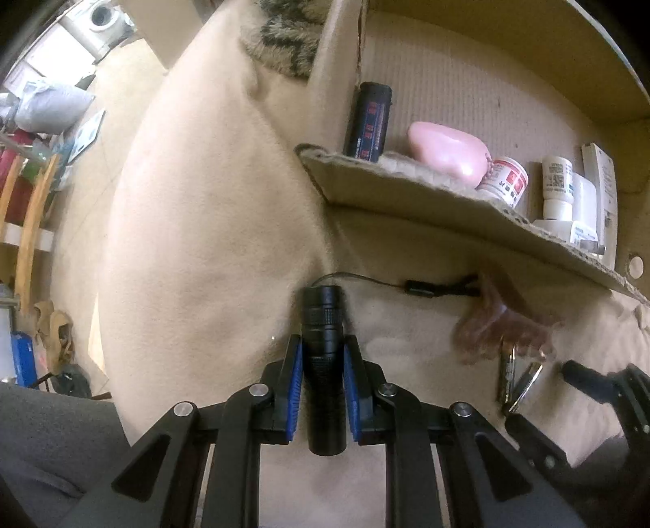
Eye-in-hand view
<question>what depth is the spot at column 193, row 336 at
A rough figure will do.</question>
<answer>12 centimetres or so.</answer>
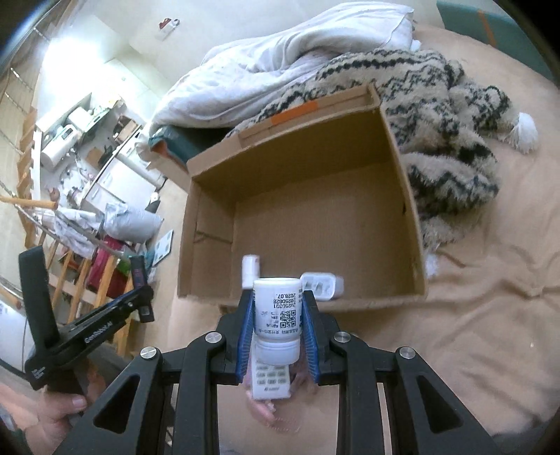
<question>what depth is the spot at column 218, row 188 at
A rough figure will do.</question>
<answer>34 centimetres or so.</answer>
